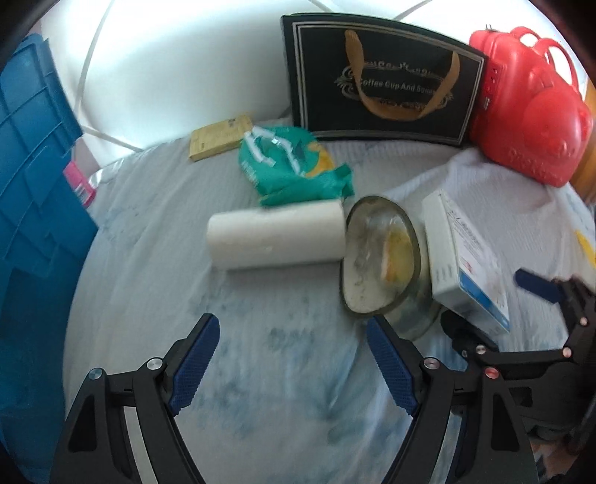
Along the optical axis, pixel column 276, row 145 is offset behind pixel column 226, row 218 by 6 cm.
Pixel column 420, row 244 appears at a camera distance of 11 cm.
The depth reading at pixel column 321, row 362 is 14 cm.
